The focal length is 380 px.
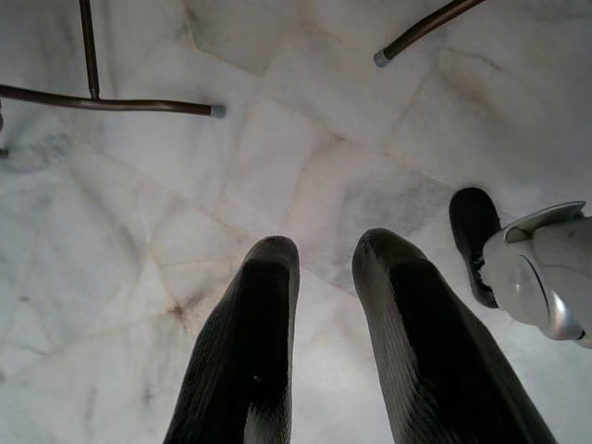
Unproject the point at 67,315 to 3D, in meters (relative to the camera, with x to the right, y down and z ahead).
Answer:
(-0.564, 0.238, 0.924)

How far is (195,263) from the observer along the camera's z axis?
0.804 m

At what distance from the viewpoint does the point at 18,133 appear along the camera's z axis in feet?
3.144

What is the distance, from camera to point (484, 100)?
2.036ft

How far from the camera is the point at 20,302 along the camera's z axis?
0.970m

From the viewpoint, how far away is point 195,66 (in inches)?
31.58

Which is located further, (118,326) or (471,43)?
(118,326)

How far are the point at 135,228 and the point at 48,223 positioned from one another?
264mm

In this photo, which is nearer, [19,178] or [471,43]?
[471,43]

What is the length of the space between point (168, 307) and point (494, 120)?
2.421 ft

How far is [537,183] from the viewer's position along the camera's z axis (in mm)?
602

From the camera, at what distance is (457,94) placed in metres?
0.632

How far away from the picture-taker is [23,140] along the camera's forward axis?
953 millimetres

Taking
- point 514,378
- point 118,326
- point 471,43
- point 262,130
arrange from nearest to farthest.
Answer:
point 514,378 < point 471,43 < point 262,130 < point 118,326

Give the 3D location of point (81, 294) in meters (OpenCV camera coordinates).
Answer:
(-0.518, 0.182, 0.909)

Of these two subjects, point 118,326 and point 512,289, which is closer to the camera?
point 512,289

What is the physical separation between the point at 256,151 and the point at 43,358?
30.29 inches

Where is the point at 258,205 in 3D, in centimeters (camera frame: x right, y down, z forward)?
(-7.4, -2.7, 74.9)

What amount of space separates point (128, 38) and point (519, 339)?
1003mm

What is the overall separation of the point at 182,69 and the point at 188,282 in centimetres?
46.1

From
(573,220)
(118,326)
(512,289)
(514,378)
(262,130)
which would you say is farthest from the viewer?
(118,326)

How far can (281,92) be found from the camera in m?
0.728

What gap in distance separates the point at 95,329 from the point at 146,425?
0.828ft
